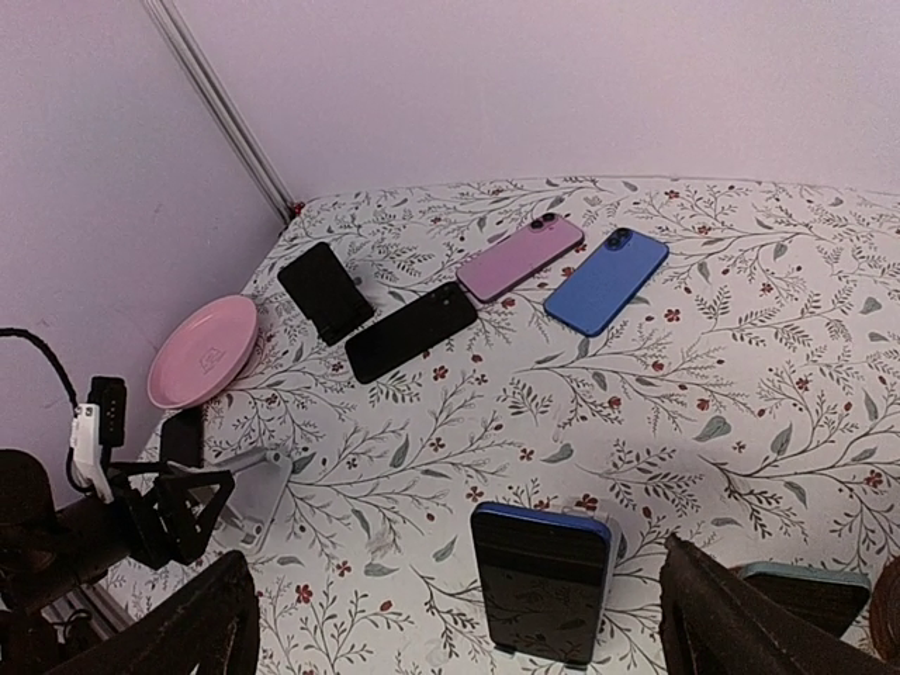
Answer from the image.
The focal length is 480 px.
[request] How far to go forward till I'm level with the blue-edged phone at (613,273)?
[reply] In the gripper's forward direction, the gap from the tips to the blue-edged phone at (613,273) measures 39 centimeters.
[request] Relative to where the hand is now, is the blue-edged phone at (613,273) left or right?
[reply] The lateral correction needed for the blue-edged phone at (613,273) is to the right.
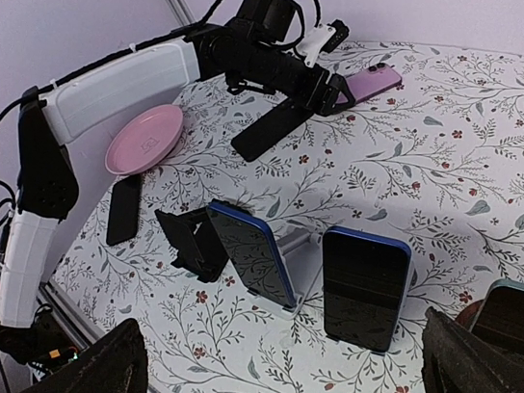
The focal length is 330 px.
[request] How far to go forward till I'm level with the white stand at (299,239)?
[reply] In the gripper's forward direction, the gap from the tips to the white stand at (299,239) measures 24 centimeters.
[request] Relative to where the hand is now, is the white stand at (299,239) left or right?
[reply] The lateral correction needed for the white stand at (299,239) is to the right.
